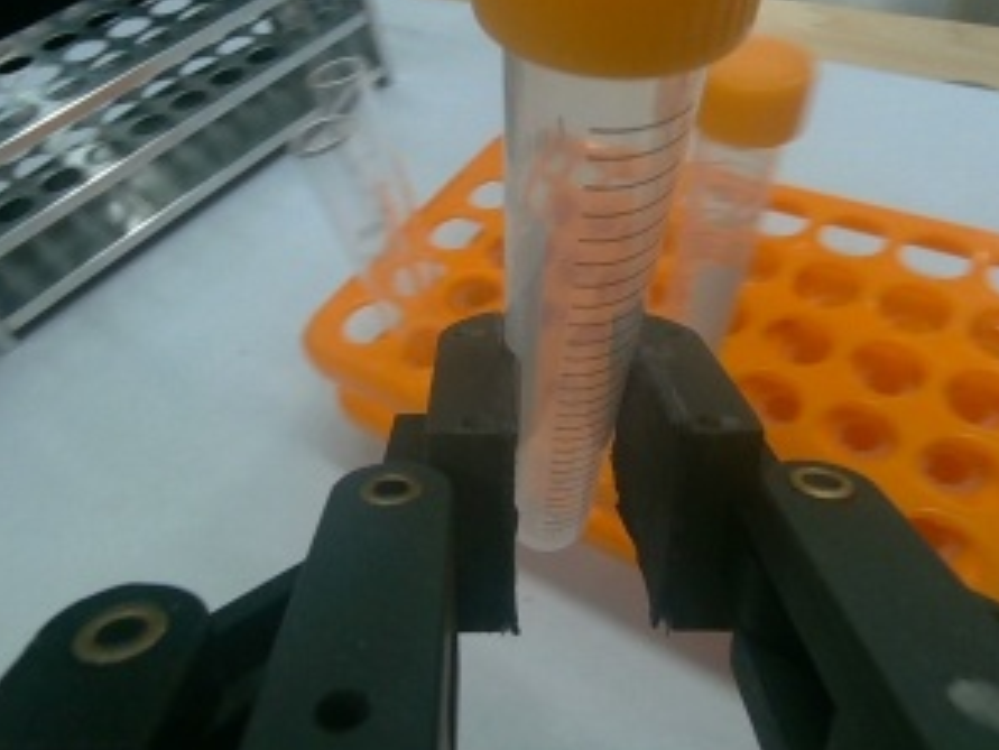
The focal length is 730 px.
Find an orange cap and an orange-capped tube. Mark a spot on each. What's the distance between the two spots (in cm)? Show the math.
Orange cap: pixel (761, 75), depth ≈ 12.1 cm
Orange-capped tube: pixel (613, 42), depth ≈ 5.2 cm
Difference in the image plane ≈ 4.4 cm
Depth difference = 12.1 − 5.2 = 6.9 cm
Straight-line distance = √(difference in the image plane² + depth difference²) = √(4.4² + 6.9²) = 8.2 cm
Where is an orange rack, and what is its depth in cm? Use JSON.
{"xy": [983, 364], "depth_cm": 17.6}
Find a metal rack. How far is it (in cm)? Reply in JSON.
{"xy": [18, 169], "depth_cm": 30.1}
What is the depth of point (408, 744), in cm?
4.6
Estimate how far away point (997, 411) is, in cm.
17.0
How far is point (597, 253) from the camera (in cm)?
7.1
